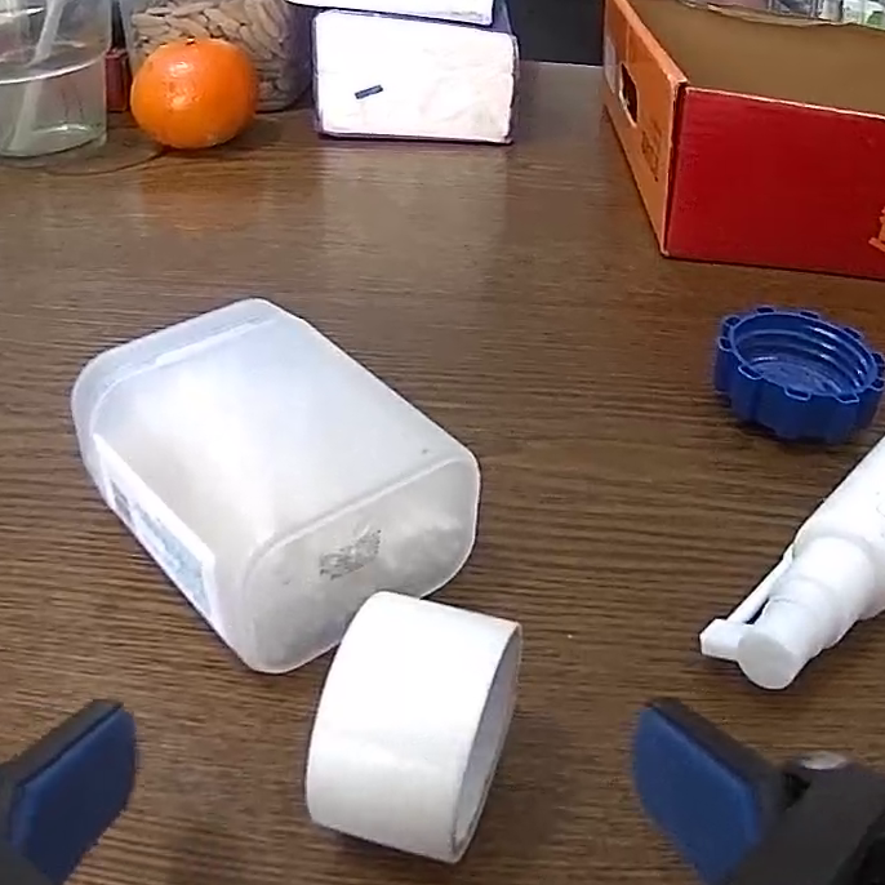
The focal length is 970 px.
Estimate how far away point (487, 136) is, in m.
0.467
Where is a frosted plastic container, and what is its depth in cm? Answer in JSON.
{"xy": [271, 479], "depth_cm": 19.9}
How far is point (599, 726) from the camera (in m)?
0.195
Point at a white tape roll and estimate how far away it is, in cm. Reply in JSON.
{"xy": [413, 726], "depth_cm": 14.7}
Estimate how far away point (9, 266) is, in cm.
37.0
